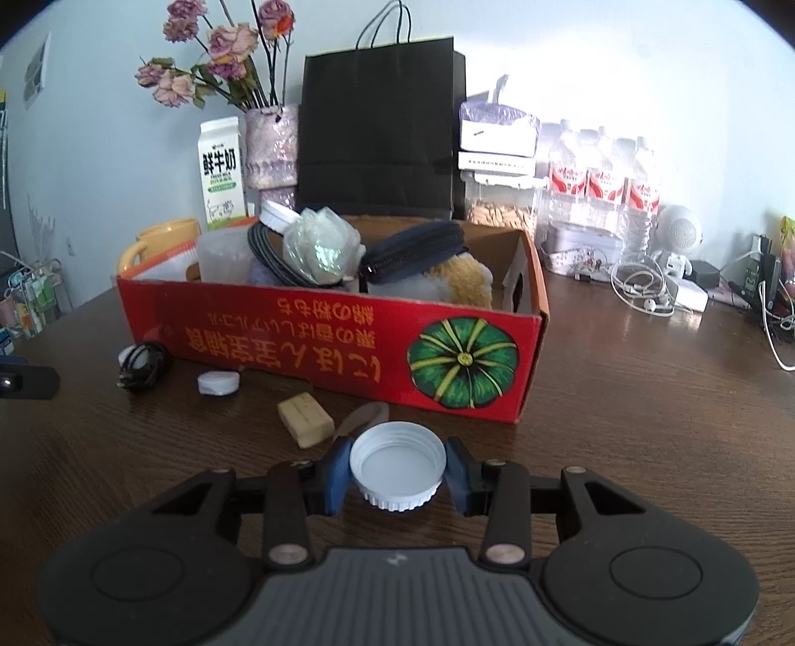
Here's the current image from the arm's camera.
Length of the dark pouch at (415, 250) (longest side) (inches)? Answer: The estimated length of the dark pouch at (415, 250) is 2.7 inches.
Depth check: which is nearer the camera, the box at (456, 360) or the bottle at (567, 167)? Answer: Between the box at (456, 360) and the bottle at (567, 167), the lens is nearest to the box.
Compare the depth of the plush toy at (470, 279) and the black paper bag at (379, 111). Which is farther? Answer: Comparing the plush toy at (470, 279) with the black paper bag at (379, 111), the object at greater depth is the black paper bag.
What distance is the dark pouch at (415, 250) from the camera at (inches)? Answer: The depth of the dark pouch at (415, 250) is 8.5 inches.
